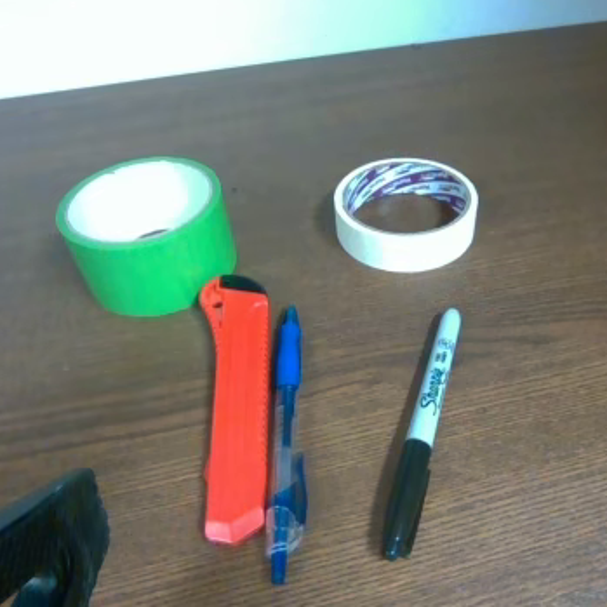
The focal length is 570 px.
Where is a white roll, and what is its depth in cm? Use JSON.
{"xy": [420, 251], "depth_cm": 33.5}
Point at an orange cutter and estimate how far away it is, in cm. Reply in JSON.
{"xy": [233, 296], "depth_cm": 30.7}
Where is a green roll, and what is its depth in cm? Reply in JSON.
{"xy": [141, 218], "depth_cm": 36.5}
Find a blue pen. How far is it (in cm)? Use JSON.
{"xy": [287, 508], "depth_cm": 23.1}
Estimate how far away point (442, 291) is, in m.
0.331
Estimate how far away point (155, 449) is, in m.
0.258
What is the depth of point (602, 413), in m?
0.268
